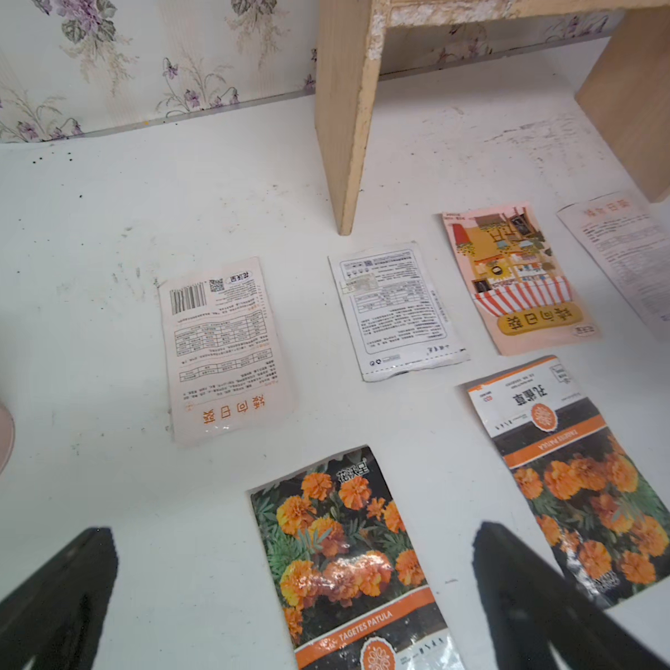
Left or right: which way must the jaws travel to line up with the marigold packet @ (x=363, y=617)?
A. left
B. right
B.

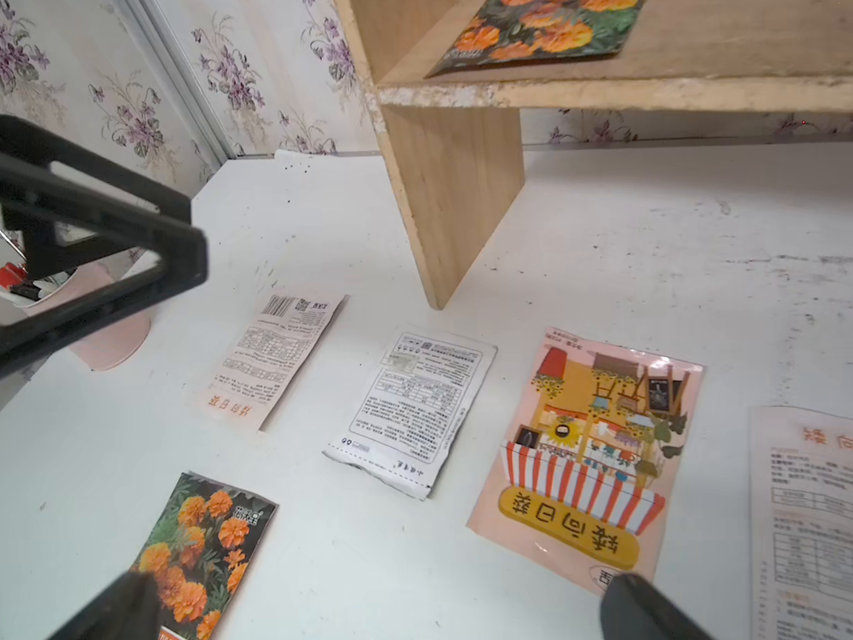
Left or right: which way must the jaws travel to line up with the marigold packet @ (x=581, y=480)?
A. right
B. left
A.

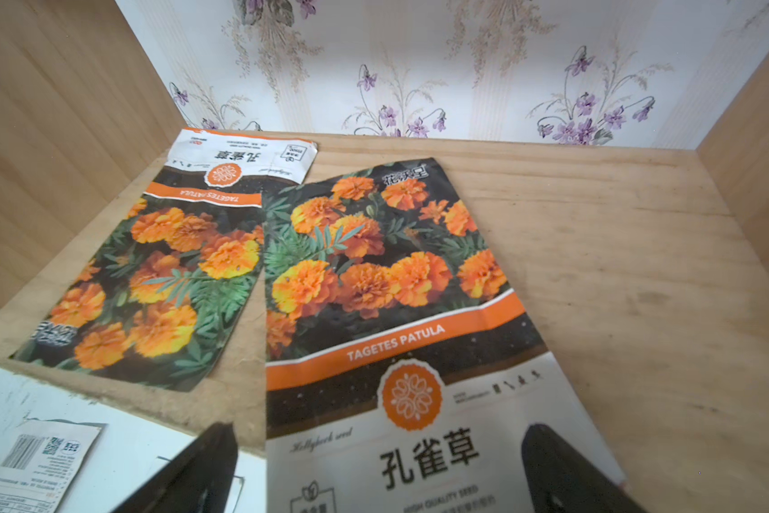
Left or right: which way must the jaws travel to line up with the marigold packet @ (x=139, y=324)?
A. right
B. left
B.

